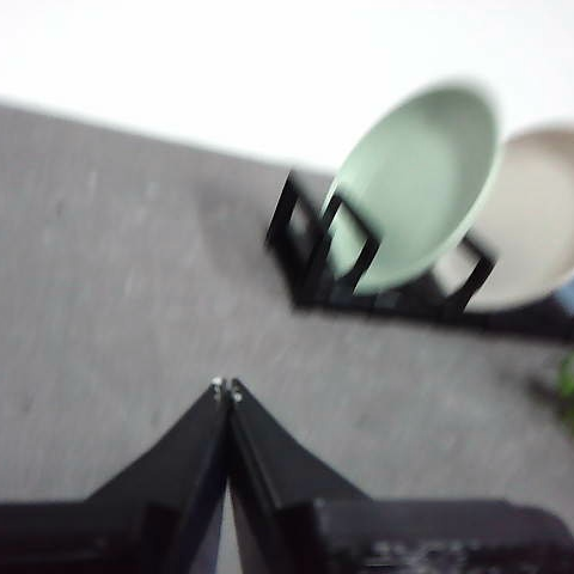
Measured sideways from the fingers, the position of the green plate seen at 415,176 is 18.0 cm to the right.
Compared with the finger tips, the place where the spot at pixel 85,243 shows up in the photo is higher.
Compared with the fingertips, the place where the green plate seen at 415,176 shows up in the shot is higher.
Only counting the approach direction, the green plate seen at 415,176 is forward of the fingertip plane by 40.7 cm.
